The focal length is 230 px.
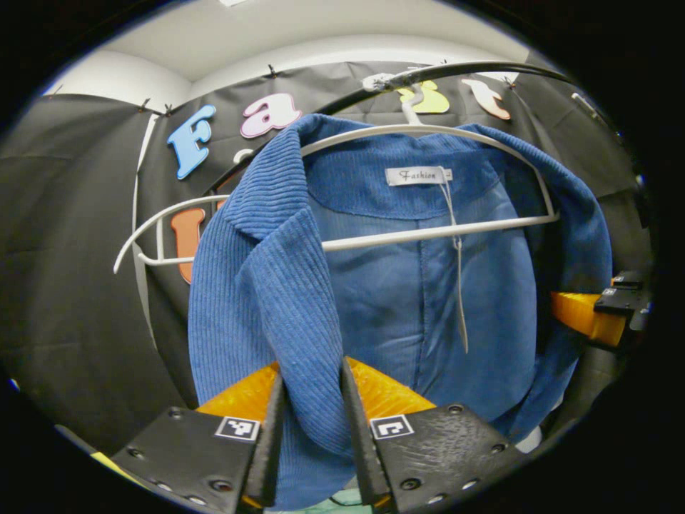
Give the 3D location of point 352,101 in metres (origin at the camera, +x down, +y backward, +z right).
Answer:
(-0.181, -0.184, 0.016)

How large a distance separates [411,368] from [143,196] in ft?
3.19

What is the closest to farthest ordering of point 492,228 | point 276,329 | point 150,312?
point 276,329
point 492,228
point 150,312

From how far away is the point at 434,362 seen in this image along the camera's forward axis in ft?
0.51

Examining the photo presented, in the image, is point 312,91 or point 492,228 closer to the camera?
point 492,228

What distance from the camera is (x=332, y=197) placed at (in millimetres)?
152

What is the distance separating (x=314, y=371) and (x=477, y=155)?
0.694ft

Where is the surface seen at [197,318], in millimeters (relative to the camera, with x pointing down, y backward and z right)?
(45, -118, -91)

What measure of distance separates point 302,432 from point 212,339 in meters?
0.09

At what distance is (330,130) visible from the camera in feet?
0.47

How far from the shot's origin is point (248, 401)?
0.246 feet

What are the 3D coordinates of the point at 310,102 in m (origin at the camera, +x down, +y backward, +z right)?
(-0.595, -0.600, -0.087)

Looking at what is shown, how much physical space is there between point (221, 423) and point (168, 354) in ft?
2.77

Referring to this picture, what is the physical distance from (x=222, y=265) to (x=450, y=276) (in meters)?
0.16

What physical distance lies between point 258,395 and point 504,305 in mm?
182

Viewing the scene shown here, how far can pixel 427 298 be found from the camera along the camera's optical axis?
0.16m

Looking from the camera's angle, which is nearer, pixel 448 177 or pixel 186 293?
pixel 448 177

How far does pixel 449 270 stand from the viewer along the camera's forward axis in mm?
157

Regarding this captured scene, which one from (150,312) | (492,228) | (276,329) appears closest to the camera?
(276,329)

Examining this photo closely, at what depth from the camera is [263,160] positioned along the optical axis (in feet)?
0.41

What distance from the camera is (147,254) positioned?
584 mm

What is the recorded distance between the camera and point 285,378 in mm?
100

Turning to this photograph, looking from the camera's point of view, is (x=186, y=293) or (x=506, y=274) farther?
(x=186, y=293)
